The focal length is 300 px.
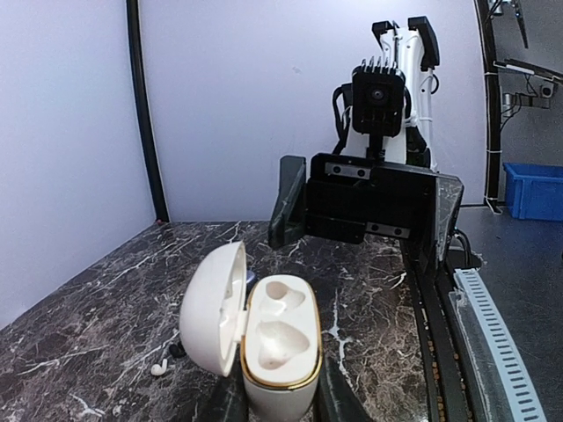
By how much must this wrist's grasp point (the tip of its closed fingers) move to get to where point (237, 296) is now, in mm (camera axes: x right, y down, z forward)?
(-14, -27, 1)

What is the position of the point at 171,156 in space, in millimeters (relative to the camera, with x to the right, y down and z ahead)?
(-327, -178, 919)

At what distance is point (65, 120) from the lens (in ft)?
1.975

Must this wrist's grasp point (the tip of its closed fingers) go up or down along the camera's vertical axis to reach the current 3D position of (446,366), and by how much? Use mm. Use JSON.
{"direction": "down", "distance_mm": 121}

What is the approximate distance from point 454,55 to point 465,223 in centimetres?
42.6

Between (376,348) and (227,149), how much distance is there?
0.686 metres

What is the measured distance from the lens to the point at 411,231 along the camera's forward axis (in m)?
0.225

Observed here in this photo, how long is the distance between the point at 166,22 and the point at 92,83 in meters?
0.302

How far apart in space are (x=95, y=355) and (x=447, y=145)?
0.874 metres

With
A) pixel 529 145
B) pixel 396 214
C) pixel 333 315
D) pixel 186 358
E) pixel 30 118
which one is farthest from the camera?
pixel 529 145

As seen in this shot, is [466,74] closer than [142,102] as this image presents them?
Yes

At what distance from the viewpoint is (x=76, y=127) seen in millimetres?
639

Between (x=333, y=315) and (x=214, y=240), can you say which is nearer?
(x=333, y=315)

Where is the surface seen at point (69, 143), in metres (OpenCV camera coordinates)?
(-0.512, -0.172, 0.621)

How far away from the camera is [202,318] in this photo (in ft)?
0.242

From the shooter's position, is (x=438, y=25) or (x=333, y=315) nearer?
(x=333, y=315)

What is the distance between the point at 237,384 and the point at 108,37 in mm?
980

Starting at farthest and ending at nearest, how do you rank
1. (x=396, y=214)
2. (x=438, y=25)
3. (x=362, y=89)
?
(x=438, y=25) > (x=396, y=214) > (x=362, y=89)

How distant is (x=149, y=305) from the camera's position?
0.473 m

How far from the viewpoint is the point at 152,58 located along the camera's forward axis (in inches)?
32.40

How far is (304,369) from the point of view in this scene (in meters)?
0.071

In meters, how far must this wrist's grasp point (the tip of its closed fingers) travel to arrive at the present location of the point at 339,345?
0.288

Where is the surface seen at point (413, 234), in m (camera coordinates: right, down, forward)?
(0.112, 0.018, 0.226)

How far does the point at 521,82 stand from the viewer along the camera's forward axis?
598 millimetres

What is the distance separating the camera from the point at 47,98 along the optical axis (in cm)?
54.2

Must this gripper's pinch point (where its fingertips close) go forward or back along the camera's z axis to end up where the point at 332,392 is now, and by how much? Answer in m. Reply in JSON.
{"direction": "back", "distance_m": 0.024}

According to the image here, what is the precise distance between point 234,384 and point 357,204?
0.608ft
